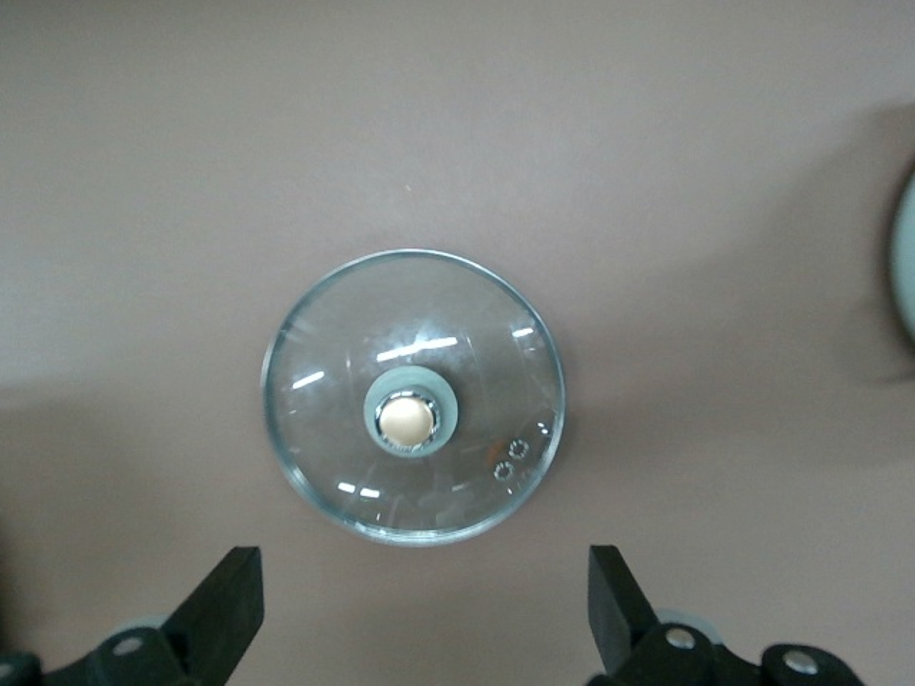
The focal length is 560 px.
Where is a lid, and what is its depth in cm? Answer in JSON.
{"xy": [330, 415], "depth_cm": 44.9}
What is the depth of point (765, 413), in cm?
44.1
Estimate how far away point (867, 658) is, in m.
0.469
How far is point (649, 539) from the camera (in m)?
0.458
